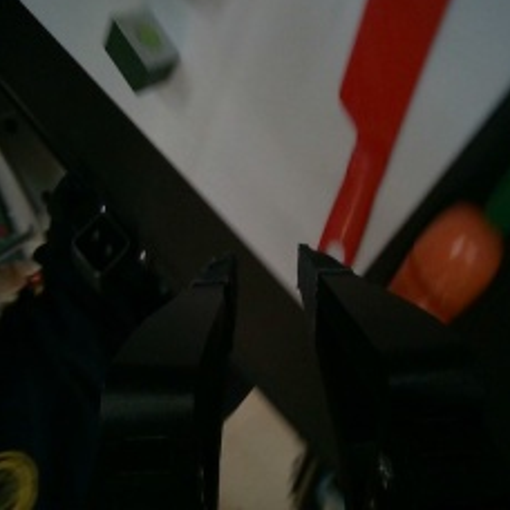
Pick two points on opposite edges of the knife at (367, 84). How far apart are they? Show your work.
Real span ≈ 3.9 cm
Opposite edges: (343, 76), (410, 101)
Apparent span = √((410 − 343)² + (101 − 76)²) = 72 px
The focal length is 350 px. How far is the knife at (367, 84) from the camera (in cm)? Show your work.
Distance = focal length × real span / apparent span = 350 × 3.9 / 72 = 19.0 cm
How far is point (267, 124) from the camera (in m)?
0.244
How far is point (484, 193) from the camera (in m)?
0.190
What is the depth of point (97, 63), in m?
0.309
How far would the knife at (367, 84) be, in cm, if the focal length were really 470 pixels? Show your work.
Distance = focal length × real span / apparent span = 470 × 3.9 / 72 = 25.5 cm
